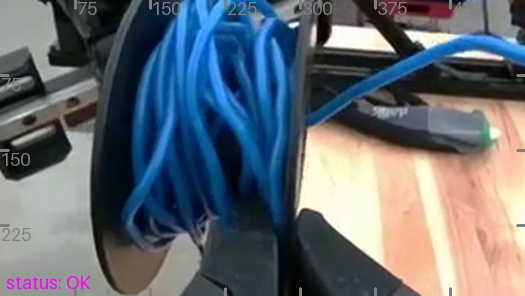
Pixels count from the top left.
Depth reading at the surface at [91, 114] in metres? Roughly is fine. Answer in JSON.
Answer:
{"result_m": 0.26}
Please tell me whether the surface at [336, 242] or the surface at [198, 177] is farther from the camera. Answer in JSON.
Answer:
{"result": "surface at [198, 177]"}
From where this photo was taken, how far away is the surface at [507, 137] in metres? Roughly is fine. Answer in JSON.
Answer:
{"result_m": 0.66}
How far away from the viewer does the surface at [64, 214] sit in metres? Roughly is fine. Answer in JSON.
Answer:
{"result_m": 1.60}
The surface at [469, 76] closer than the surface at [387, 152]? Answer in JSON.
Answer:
{"result": false}
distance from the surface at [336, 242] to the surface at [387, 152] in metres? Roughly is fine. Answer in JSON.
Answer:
{"result_m": 0.56}
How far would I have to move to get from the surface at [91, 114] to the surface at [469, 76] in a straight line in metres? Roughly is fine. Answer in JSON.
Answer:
{"result_m": 0.59}
